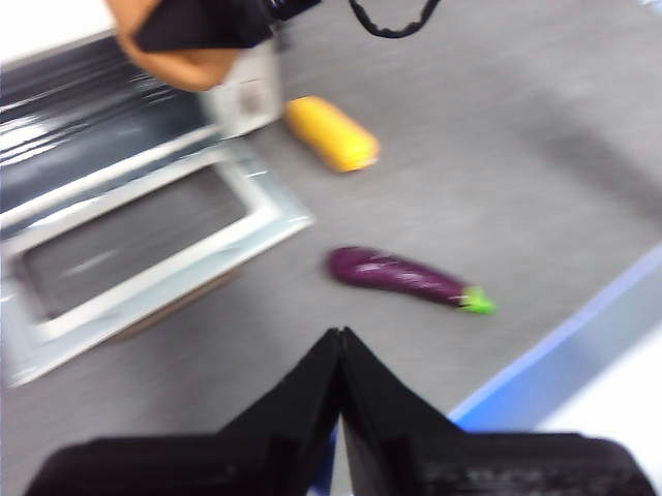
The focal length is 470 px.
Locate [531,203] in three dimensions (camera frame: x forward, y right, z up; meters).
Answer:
(0.562, 0.229, 0.054)

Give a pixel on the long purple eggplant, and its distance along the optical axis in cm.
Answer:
[403, 279], 46.8 cm

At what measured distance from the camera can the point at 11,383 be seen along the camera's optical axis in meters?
0.430

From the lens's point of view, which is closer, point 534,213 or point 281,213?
point 281,213

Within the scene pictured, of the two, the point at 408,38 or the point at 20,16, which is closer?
the point at 20,16

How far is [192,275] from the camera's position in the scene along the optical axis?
43.8 centimetres

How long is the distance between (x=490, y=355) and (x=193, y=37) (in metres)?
0.376

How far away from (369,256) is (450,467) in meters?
0.425

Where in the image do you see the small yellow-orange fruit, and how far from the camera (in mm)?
(331, 132), 560 mm

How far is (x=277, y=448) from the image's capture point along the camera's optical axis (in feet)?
0.198

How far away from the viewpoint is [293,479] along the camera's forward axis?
70mm

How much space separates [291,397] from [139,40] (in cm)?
26.4

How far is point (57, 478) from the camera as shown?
52mm

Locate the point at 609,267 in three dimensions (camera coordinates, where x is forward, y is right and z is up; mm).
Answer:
(521, 299, -20)

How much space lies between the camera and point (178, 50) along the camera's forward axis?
28.6 cm

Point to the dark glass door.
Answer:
[155, 233]

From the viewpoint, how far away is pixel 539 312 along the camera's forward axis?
1.602 feet

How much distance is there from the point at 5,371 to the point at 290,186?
33.6cm

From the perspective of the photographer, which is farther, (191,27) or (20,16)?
(20,16)

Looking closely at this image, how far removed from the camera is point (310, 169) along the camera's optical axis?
57.2 cm
